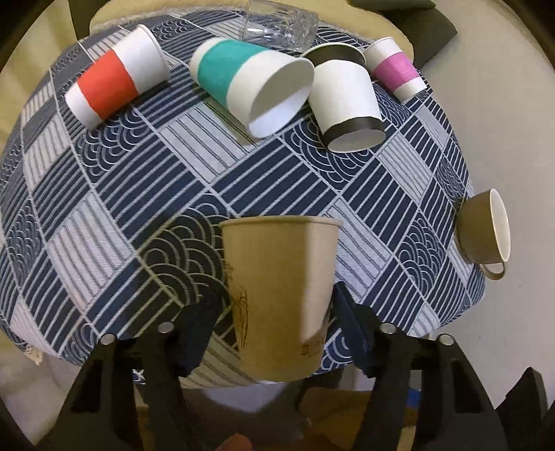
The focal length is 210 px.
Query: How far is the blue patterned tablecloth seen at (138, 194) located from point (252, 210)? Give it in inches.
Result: 3.6
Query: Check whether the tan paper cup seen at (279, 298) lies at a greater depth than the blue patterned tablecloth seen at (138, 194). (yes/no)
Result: No.
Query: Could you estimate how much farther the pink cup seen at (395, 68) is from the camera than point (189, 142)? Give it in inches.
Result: 1.4
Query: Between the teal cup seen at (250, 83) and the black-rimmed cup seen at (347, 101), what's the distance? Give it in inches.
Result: 3.0
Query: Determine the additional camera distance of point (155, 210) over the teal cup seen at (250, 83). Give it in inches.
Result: 1.1
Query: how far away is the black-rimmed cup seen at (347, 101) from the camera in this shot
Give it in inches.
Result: 5.4
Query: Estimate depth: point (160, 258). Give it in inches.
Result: 5.2
